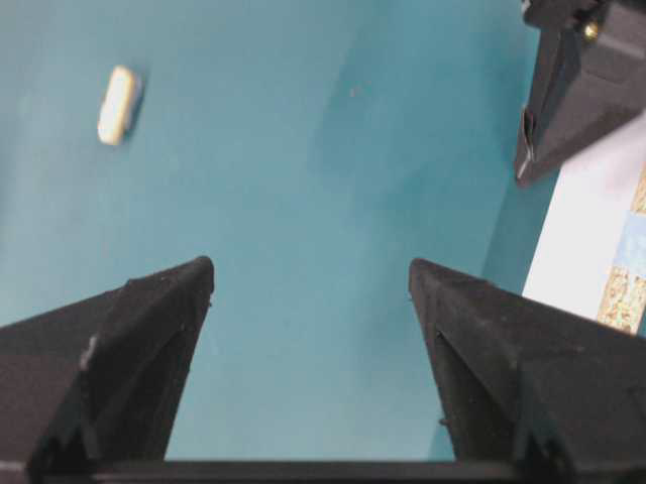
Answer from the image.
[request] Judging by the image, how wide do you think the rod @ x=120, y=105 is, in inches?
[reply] 0.5
